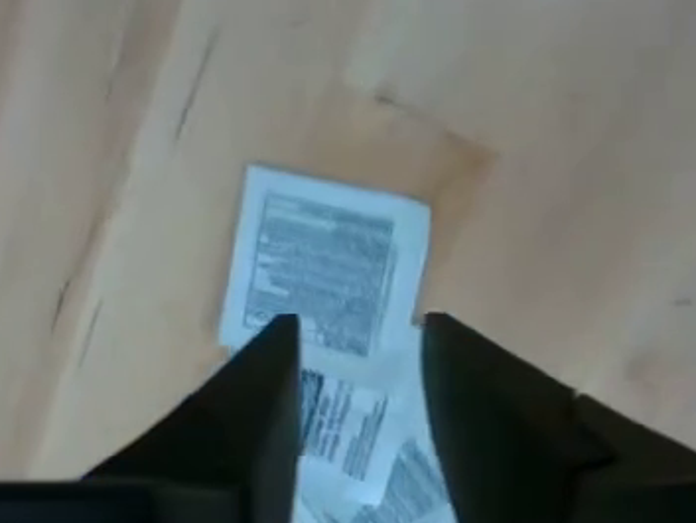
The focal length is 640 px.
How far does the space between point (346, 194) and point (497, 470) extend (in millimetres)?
100

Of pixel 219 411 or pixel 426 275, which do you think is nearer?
pixel 219 411

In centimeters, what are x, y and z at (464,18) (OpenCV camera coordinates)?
(2.7, -5.7, 15.0)

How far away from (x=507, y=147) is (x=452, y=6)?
3.5 centimetres

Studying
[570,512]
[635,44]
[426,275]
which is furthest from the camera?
[426,275]

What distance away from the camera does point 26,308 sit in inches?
7.67

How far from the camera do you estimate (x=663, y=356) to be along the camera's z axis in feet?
0.526

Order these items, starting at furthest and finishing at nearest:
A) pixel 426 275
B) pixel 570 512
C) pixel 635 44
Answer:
pixel 426 275
pixel 635 44
pixel 570 512

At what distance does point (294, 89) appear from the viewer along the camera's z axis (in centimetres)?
16.2

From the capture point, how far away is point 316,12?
15.6 centimetres

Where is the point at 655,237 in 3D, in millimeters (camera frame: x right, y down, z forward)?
(72, -6, 154)

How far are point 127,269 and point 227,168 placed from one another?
4.4 cm

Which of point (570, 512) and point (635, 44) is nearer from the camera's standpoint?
point (570, 512)

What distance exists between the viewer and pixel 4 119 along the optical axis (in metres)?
0.181

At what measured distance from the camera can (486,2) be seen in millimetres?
149

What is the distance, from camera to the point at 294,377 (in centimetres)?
8.5

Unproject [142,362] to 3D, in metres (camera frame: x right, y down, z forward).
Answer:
(-0.062, 0.030, 0.191)

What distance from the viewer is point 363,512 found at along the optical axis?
0.176 meters

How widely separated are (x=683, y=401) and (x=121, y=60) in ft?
0.552

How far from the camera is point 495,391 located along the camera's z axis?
7.8cm

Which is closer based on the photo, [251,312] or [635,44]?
[635,44]

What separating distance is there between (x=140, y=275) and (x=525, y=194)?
0.353 feet

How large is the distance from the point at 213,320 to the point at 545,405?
4.86 inches
